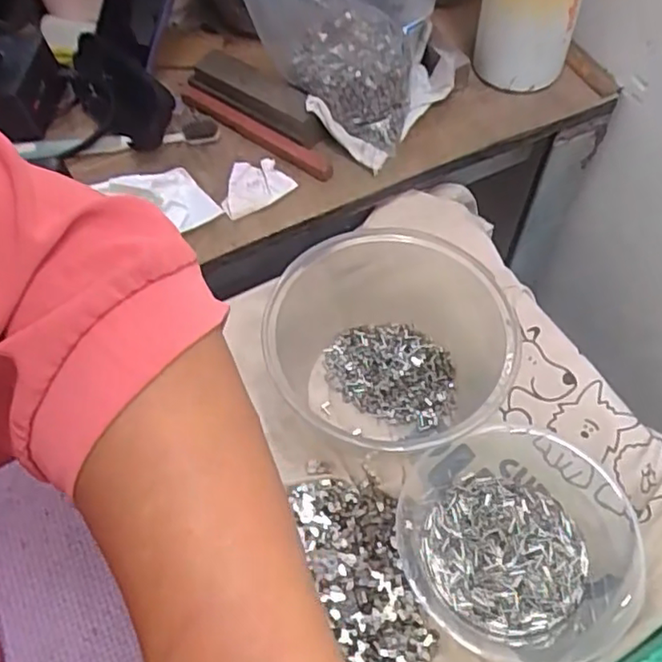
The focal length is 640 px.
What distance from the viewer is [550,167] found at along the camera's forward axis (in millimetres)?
548

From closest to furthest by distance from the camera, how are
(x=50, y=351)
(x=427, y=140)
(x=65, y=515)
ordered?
1. (x=50, y=351)
2. (x=65, y=515)
3. (x=427, y=140)

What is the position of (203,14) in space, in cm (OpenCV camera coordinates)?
(-11.2, -27.8, 56.1)

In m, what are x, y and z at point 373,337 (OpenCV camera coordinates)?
(0.029, 0.005, 0.439)

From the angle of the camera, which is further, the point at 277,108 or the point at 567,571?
the point at 277,108

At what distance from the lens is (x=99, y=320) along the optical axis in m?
0.189

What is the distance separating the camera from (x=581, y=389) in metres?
0.422

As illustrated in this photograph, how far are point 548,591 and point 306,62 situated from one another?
395 mm

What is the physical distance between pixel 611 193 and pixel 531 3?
19.2 cm

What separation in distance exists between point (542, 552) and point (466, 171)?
0.290 m

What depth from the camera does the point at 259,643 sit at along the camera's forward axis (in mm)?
161

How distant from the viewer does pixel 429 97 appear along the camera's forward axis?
502mm

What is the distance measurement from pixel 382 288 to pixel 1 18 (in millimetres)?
410

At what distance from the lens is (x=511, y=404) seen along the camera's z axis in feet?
1.373

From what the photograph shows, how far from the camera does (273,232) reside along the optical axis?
458 mm

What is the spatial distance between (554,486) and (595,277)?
0.996 ft

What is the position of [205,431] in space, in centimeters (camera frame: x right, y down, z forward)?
(-3.7, 3.0, 18.7)

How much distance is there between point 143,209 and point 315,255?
7.48 inches

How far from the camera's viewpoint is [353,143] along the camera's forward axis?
1.567 ft

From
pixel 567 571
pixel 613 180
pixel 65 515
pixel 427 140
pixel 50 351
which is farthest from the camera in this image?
pixel 613 180

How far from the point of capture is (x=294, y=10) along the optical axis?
0.473m

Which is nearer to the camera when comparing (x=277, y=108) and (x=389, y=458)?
(x=389, y=458)

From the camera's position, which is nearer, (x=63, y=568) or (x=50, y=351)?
(x=50, y=351)
